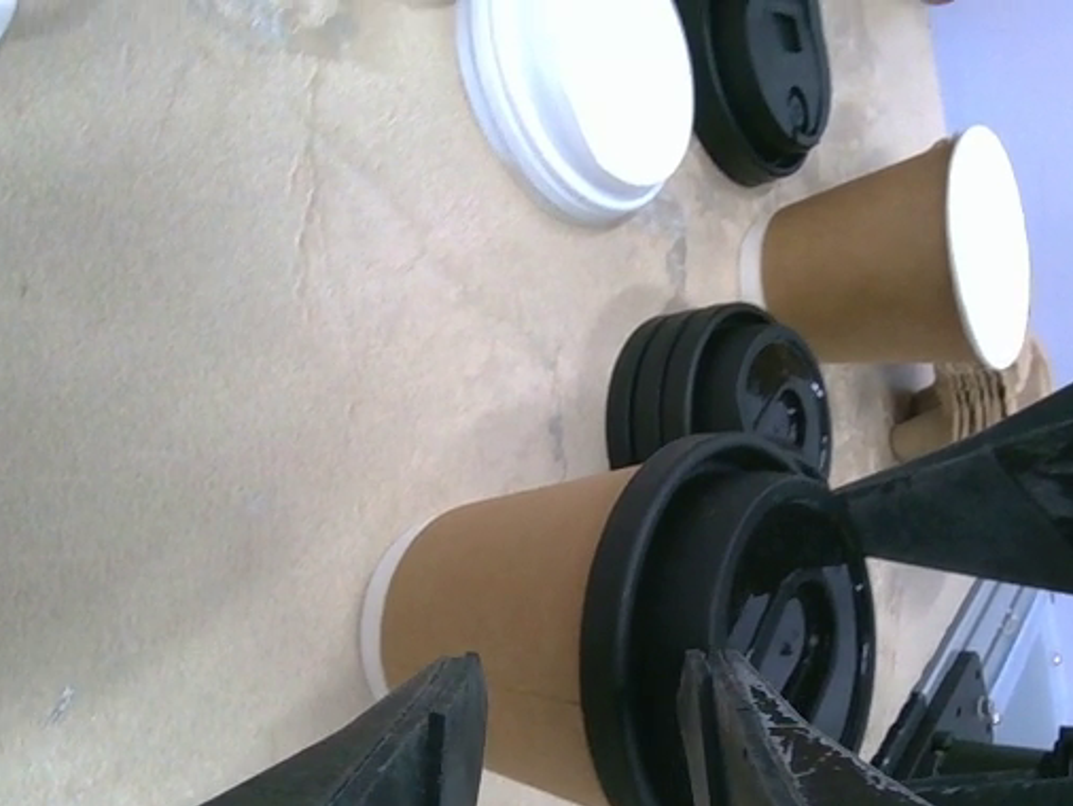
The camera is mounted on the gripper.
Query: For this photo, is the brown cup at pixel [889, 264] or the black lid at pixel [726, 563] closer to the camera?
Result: the black lid
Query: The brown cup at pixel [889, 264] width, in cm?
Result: 7.0 cm
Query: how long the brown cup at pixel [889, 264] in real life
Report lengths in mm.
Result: 109 mm
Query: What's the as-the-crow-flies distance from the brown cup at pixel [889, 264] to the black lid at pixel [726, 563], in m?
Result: 0.203 m
